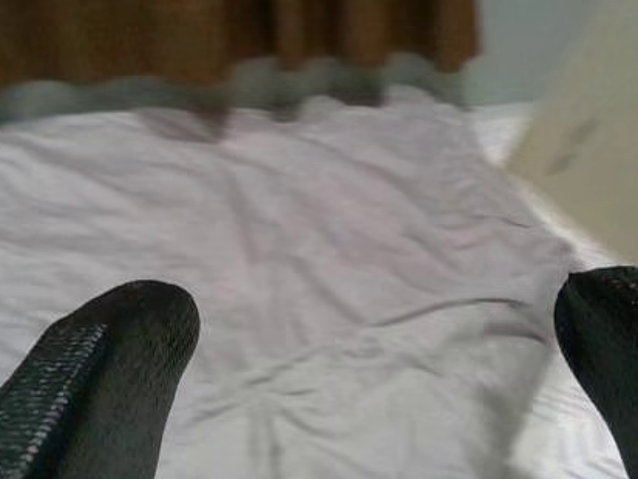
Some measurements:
distance camera to the rumpled white duvet at pixel (289,325) (centimeters) ... 59.7
3D distance between the spot at pixel (311,112) and the rumpled white duvet at pixel (289,325) (centimeters) ... 57.6
further back: the spot at pixel (475,363) or the spot at pixel (550,247) ... spot at pixel (550,247)
closest between the spot at pixel (550,119) and the spot at pixel (380,275) ... spot at pixel (380,275)
estimated 3D distance, the spot at pixel (380,275) to the spot at pixel (234,218) (centimeters) ... 22.8
